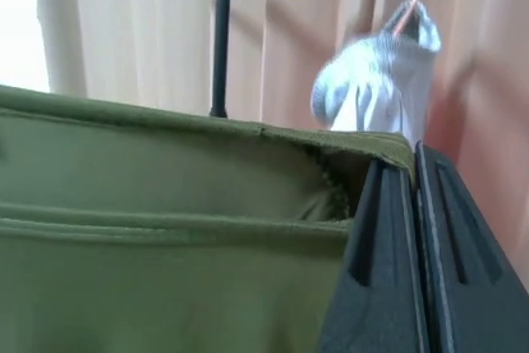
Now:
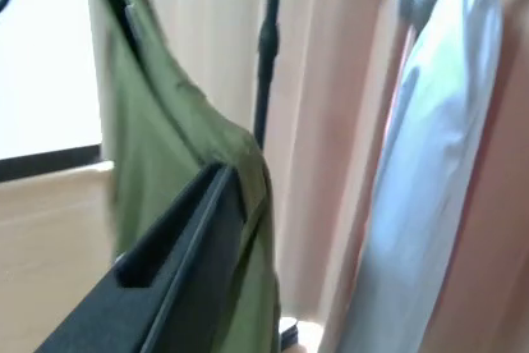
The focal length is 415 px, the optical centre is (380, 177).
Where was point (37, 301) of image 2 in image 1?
out of view
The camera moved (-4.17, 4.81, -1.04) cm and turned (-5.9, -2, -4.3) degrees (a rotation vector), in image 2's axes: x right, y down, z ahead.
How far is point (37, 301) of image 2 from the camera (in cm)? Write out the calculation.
In image 1: out of view, so can't triangulate
Depth ~ 101.8 cm
